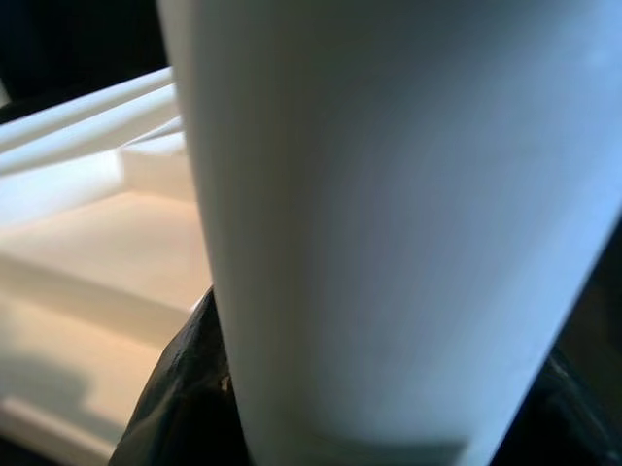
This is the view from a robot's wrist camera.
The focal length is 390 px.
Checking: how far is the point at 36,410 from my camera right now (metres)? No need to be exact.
0.14
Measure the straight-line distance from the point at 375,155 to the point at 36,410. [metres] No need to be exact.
0.16
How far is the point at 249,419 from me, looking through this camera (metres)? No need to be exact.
0.06
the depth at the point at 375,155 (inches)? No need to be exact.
2
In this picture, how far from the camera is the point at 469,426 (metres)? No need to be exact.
0.06
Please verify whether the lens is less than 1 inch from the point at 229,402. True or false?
false
